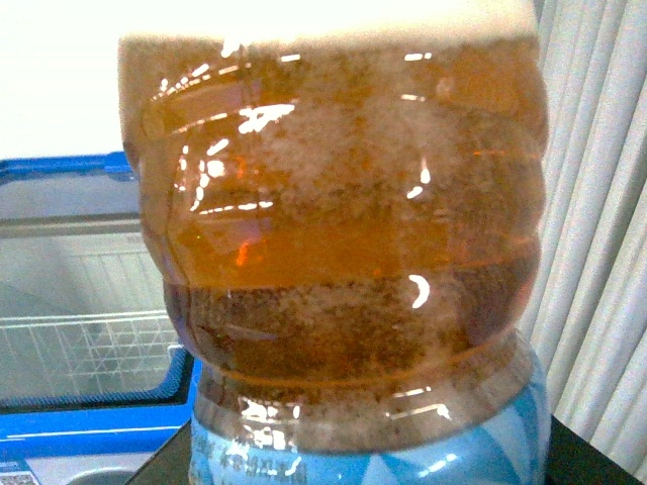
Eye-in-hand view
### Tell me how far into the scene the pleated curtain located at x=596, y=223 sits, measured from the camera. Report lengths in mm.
approximately 411 mm

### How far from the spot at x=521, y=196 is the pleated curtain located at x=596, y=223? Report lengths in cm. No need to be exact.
approximately 37 cm

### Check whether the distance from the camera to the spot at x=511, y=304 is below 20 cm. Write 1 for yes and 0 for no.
1

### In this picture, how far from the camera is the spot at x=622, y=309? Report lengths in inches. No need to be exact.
approximately 15 in

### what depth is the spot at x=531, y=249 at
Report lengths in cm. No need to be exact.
approximately 12 cm

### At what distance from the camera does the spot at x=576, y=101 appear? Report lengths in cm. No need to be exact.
approximately 42 cm

